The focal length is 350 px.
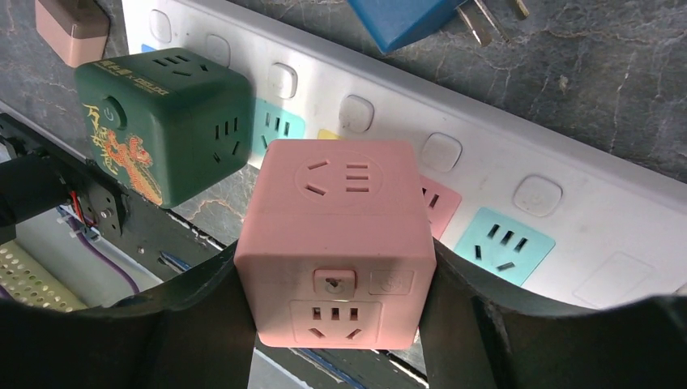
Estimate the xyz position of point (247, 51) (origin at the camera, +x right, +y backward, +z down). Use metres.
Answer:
(-0.047, -0.173, -0.071)

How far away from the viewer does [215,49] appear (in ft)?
0.596

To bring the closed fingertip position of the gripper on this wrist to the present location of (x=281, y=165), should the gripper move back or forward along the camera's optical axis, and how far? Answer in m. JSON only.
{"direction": "back", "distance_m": 0.023}

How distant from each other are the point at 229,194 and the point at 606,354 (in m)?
0.268

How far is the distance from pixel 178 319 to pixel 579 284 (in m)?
0.155

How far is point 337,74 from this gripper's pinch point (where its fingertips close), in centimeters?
7.1

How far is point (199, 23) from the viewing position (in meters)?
0.178

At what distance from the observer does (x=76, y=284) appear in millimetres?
574

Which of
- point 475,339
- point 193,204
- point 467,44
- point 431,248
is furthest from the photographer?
point 193,204

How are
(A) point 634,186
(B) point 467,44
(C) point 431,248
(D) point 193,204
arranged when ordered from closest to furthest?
(C) point 431,248
(A) point 634,186
(B) point 467,44
(D) point 193,204

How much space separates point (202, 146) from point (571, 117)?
0.539 feet

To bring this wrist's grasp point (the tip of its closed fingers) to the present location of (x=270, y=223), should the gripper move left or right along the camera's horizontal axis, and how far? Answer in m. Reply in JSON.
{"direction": "left", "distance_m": 0.020}

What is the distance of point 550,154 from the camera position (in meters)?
0.131

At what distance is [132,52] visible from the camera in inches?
8.35

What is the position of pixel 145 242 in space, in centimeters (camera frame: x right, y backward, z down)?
(-21.6, -38.3, 5.2)

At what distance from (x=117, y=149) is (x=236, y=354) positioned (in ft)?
0.377

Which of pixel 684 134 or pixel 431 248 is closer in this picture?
pixel 431 248

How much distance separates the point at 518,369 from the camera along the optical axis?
0.198ft

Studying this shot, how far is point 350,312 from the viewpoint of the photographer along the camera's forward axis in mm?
114

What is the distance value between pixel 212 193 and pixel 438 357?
0.778 feet

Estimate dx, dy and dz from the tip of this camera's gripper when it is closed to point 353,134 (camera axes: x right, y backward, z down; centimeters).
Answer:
(0.7, -1.8, -4.6)

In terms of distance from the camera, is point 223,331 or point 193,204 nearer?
point 223,331

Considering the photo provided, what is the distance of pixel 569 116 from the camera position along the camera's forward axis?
0.148 meters

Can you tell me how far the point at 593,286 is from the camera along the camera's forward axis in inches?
5.70

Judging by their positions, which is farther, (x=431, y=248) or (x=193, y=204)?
(x=193, y=204)

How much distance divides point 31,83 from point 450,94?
416 millimetres

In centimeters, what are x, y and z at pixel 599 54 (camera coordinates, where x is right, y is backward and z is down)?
(9.9, -13.4, -5.4)
